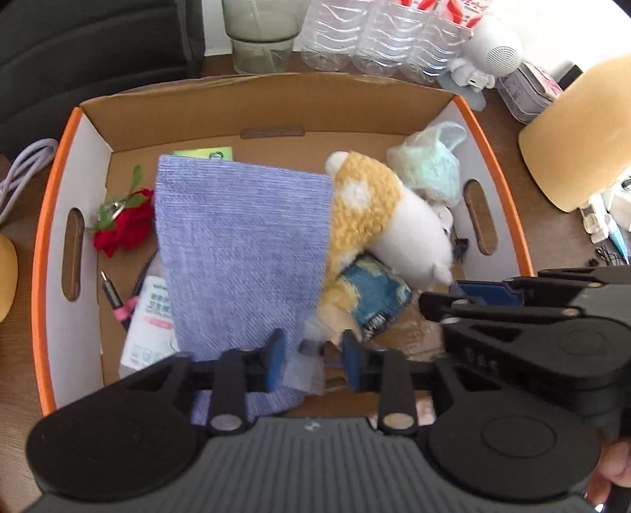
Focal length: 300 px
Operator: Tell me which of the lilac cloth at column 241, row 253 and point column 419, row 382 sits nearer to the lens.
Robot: Point column 419, row 382
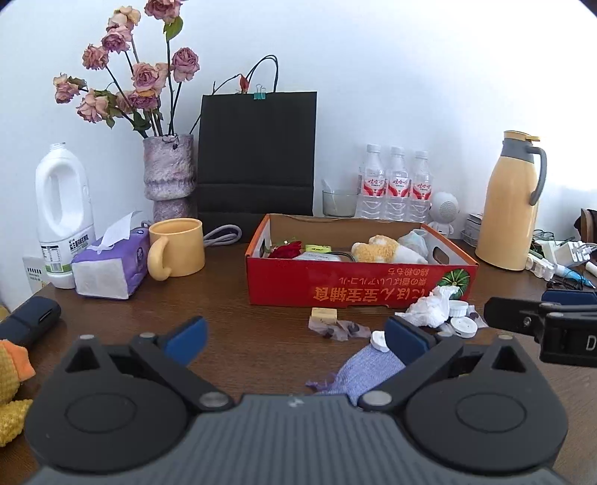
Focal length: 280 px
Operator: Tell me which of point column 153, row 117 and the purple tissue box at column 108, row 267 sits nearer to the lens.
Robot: The purple tissue box at column 108, row 267
